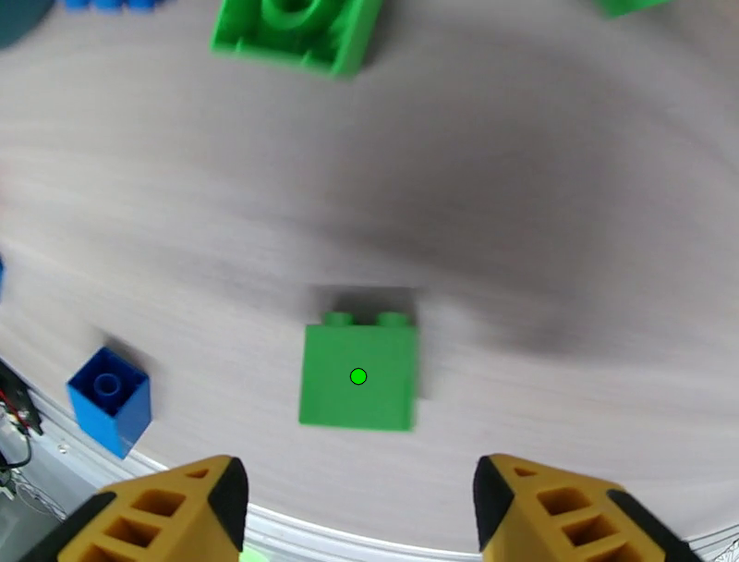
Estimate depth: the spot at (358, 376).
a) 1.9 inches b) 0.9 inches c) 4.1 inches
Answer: c) 4.1 inches
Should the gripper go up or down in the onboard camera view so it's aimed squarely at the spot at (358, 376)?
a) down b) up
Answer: b) up
